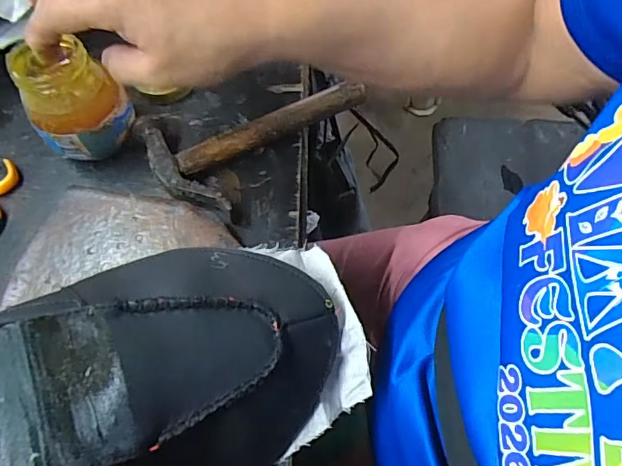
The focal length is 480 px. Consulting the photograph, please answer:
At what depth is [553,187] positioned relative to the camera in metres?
0.22

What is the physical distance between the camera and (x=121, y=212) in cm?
36.6

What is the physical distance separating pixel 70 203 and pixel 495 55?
0.32m

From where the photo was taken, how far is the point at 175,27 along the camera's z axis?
26.2 centimetres

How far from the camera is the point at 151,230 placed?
35.6 cm

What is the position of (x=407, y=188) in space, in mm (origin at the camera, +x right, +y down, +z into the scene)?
(243, -110, 1188)

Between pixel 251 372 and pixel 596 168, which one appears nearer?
pixel 596 168

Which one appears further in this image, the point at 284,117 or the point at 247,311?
the point at 284,117

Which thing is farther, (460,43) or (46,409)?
(460,43)

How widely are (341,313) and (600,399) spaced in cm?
18.0

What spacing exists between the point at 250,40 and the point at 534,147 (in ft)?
1.62

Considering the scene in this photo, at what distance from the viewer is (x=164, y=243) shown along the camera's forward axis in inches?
13.73

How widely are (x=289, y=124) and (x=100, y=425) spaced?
25.6 cm

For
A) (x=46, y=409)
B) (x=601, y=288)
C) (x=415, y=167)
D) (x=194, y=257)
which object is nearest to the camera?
(x=601, y=288)

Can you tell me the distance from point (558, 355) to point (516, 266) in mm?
48

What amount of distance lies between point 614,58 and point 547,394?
0.19 meters

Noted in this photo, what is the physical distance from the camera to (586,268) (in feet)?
0.62

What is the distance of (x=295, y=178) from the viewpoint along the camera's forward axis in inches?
15.39

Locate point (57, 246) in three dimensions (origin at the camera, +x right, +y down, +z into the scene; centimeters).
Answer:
(-18.2, 1.0, 35.4)

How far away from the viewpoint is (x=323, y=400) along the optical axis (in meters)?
0.32

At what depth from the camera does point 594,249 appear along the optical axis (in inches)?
7.40

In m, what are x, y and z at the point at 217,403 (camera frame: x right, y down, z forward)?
(-0.052, 0.095, 0.269)

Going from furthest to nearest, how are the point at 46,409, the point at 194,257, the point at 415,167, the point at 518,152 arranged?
the point at 415,167 > the point at 518,152 > the point at 194,257 > the point at 46,409
